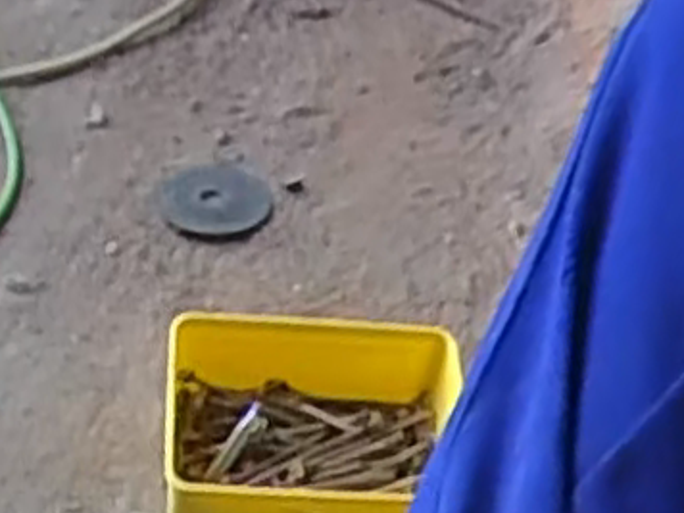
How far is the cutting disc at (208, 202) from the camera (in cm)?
89.2
